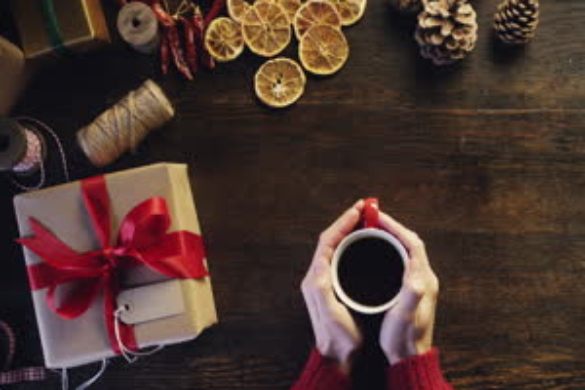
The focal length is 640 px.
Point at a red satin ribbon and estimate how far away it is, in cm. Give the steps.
Location: (112, 258)
Endpoints: (30, 281), (197, 234)
Span in the image = √((197 − 30)² + (281 − 234)²) = 173 px
True span ≈ 20.3 cm
Distance from the camera = focal length × true span / span in the image = 640 × 20.3 / 173 = 75.1 cm
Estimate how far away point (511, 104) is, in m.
0.863
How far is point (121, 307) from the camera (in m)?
0.754
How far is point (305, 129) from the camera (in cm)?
86.1
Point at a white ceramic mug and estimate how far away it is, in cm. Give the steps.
Location: (357, 236)
Endpoints: (357, 311), (375, 199)
Span in the image = √((375 − 357)² + (311 − 199)²) = 113 px
True span ≈ 12.2 cm
Distance from the camera = focal length × true span / span in the image = 640 × 12.2 / 113 = 69.1 cm
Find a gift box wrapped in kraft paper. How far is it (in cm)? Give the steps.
Location: (116, 264)
Endpoints: (65, 367), (162, 164)
Span in the image = √((162 − 65)² + (367 − 164)²) = 225 px
True span ≈ 26.6 cm
Distance from the camera = focal length × true span / span in the image = 640 × 26.6 / 225 = 75.7 cm
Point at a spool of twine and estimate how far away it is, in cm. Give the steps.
Location: (125, 123)
Endpoints: (84, 153), (164, 94)
Span in the image = √((164 − 84)² + (153 − 94)²) = 99 px
True span ≈ 12.5 cm
Distance from the camera = focal length × true span / span in the image = 640 × 12.5 / 99 = 80.8 cm
